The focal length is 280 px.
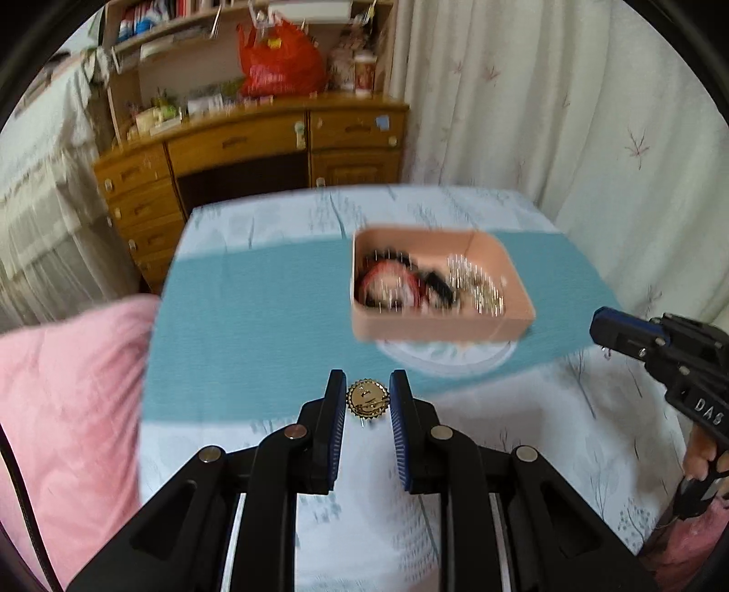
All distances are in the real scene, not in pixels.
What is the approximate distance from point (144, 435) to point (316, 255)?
0.926 feet

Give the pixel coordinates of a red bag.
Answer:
(283,63)

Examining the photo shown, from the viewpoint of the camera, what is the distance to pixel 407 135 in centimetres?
87.9

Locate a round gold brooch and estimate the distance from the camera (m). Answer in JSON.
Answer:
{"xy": [367, 399], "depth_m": 0.123}

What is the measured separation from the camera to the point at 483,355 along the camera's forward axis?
261 millimetres

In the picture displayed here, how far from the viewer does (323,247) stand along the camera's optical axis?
34.9cm

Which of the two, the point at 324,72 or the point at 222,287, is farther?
the point at 324,72

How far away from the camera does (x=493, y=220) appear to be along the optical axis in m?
0.424

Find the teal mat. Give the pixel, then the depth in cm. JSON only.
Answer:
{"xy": [255, 318], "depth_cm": 27.4}

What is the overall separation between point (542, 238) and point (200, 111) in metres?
1.201

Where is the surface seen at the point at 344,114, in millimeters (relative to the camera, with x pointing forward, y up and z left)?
(762, 640, 61)

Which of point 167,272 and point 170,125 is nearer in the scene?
point 170,125

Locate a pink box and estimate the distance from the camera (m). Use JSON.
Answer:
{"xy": [437, 326], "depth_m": 0.244}

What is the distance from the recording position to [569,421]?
21.2cm

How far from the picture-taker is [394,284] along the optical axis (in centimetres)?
30.4

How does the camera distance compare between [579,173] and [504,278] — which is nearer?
[504,278]

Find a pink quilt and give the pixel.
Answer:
[68, 387]

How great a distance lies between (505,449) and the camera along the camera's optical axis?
201mm

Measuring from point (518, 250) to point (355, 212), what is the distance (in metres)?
0.255

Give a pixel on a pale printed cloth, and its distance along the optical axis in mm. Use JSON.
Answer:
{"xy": [364, 523], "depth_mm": 164}

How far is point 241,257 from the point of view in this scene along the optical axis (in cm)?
33.1

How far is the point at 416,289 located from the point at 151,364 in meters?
0.281

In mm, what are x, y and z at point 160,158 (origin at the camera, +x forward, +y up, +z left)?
(664, 513, 689)
